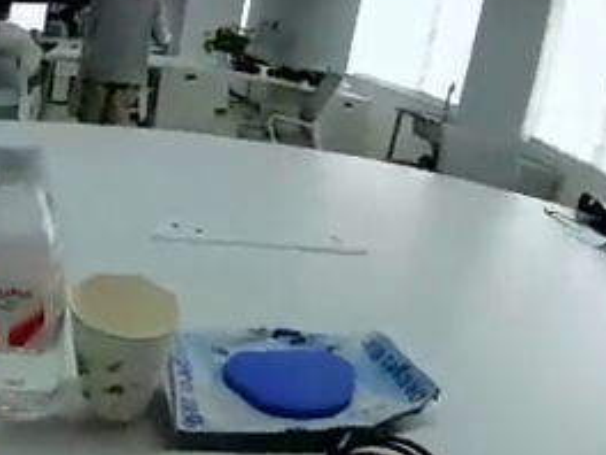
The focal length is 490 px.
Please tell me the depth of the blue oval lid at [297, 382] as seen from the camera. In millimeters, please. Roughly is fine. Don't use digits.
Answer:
three hundred fifty millimetres
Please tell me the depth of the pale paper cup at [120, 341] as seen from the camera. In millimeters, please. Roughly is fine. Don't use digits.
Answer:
two hundred forty-two millimetres
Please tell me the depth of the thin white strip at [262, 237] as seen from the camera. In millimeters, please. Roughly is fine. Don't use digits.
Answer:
six hundred nineteen millimetres
